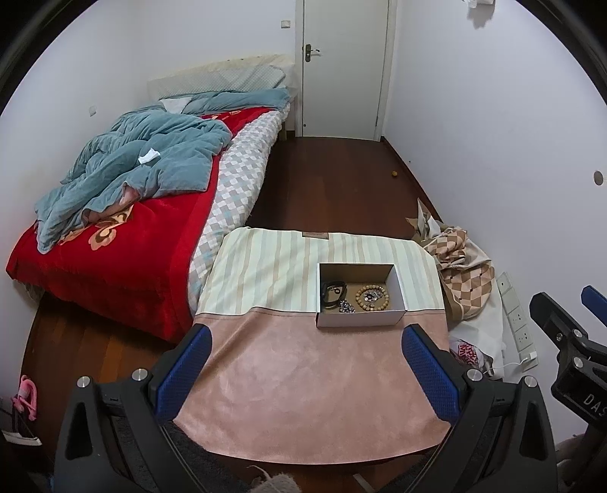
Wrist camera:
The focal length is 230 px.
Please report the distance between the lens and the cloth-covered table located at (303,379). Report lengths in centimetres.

39.9 centimetres

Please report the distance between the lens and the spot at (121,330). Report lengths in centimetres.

84.8 centimetres

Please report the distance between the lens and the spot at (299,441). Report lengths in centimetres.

31.7 centimetres

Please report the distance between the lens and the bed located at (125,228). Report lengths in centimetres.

58.6 centimetres

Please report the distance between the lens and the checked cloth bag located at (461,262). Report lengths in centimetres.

81.9 centimetres

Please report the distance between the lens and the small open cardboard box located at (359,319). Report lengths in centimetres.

44.1 centimetres

